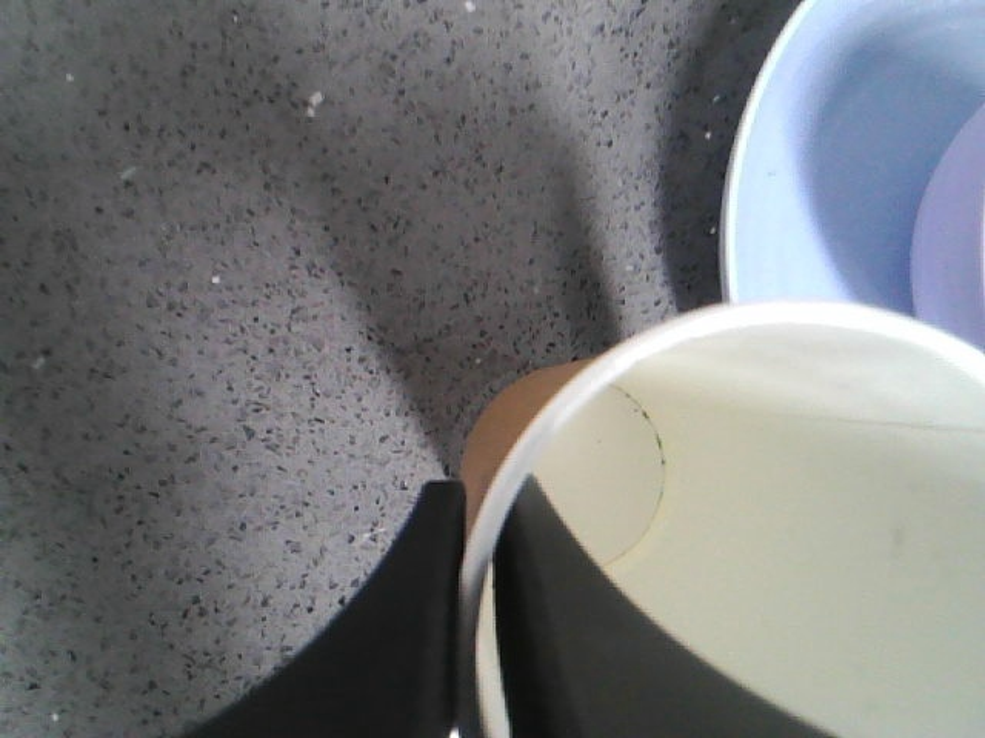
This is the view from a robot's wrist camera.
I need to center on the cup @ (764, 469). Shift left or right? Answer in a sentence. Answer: With respect to the fingers, the cup @ (764, 469) is located on the right.
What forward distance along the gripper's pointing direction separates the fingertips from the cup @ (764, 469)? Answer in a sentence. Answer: The forward distance from the fingertips along the gripper's axis to the cup @ (764, 469) is 40 mm.
